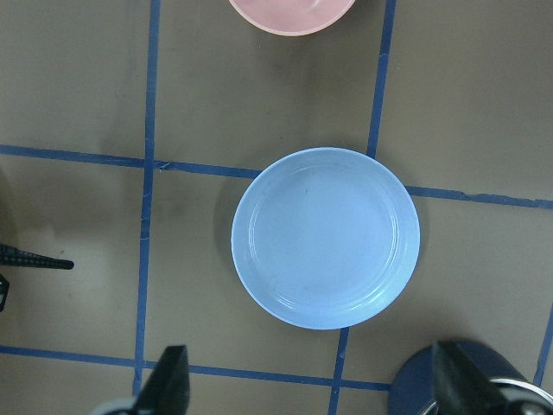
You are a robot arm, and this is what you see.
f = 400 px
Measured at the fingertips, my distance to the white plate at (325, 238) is twenty-nine centimetres.
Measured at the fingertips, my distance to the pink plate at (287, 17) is thirty-four centimetres.
